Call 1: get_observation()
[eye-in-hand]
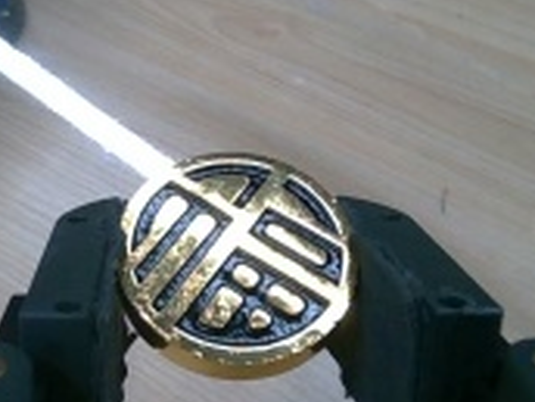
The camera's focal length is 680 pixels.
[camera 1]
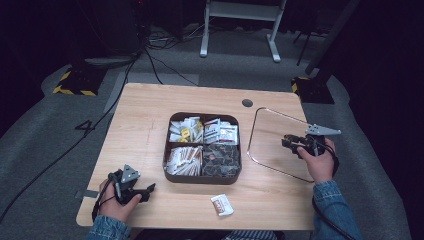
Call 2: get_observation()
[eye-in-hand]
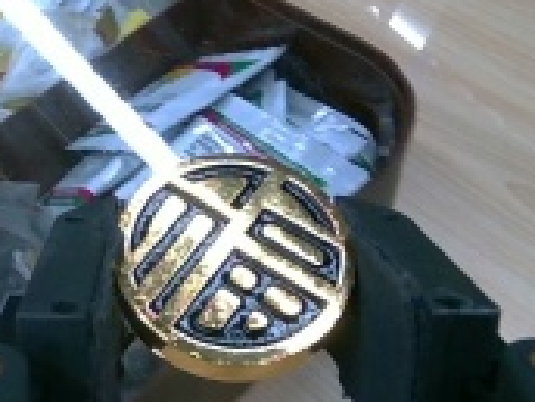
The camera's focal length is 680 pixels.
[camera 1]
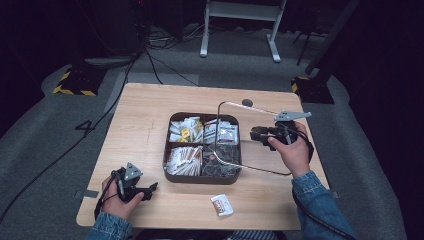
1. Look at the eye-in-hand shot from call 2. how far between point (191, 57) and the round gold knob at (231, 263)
around 8.8 inches
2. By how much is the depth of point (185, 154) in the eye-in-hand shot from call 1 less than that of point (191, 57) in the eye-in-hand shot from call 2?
3.0 inches
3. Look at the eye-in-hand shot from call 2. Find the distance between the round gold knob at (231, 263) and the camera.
around 3.9 inches
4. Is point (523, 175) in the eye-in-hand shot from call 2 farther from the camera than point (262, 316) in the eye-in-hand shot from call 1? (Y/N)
Y
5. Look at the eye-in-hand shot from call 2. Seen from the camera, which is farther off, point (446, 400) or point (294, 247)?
point (294, 247)
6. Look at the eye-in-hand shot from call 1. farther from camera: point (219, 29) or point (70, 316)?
point (219, 29)
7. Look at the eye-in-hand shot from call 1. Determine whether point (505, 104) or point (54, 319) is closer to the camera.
point (54, 319)
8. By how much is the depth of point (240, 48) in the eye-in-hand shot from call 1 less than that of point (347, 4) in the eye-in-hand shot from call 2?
4.2 inches
